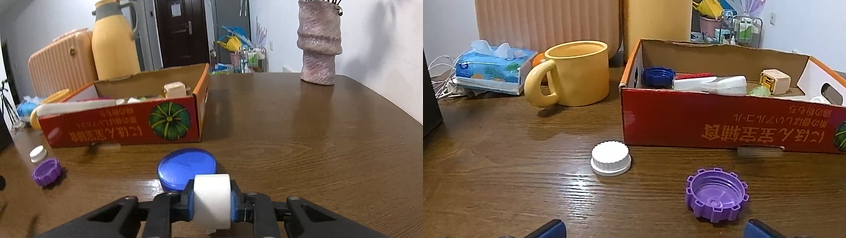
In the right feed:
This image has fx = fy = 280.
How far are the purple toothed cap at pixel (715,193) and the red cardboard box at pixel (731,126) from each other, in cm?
around 8.6 centimeters
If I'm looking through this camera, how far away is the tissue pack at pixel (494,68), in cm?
around 39.4 centimeters
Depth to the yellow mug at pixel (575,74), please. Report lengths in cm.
around 36.3 centimeters
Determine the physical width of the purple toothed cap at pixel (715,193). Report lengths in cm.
around 5.3 centimeters
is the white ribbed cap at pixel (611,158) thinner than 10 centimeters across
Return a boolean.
true
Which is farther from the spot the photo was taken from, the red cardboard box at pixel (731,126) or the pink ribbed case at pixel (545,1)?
the pink ribbed case
